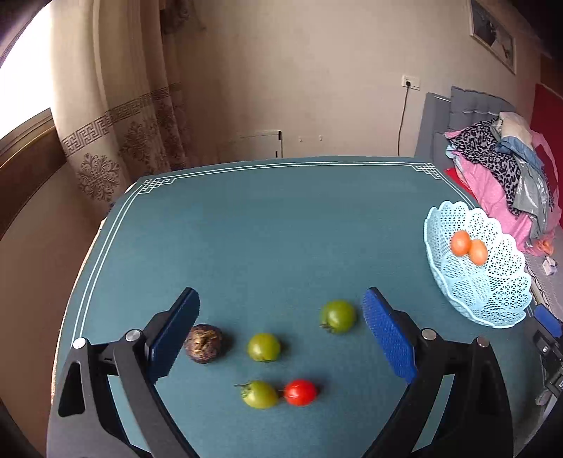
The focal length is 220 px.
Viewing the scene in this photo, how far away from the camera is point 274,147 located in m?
1.36

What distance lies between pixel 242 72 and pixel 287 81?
0.28m

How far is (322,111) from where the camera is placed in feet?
4.05

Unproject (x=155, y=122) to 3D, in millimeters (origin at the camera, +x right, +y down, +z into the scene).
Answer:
(-510, -450, 710)

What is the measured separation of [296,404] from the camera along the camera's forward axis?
0.14 metres

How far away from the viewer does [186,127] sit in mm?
1151

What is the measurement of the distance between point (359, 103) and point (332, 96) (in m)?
0.20

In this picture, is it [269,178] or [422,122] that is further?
[422,122]

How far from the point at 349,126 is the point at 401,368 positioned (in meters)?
1.53

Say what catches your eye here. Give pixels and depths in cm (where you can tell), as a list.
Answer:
- larger green tomato (337, 316): 19.0 cm
- teal table (282, 229): 30.7 cm
- light blue lattice basket (493, 303)
- red cherry tomato (300, 392): 14.6 cm
- dark wrinkled fruit (203, 342): 17.1 cm

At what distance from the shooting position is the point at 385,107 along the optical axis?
1221 millimetres

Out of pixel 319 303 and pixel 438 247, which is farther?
pixel 438 247

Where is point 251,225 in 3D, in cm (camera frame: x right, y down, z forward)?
(-4.0, -0.8, 31.3)

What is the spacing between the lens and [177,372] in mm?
167

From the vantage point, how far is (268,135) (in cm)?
130.0

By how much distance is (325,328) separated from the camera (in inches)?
7.69

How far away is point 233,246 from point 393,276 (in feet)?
0.70

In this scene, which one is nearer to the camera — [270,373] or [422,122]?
[270,373]
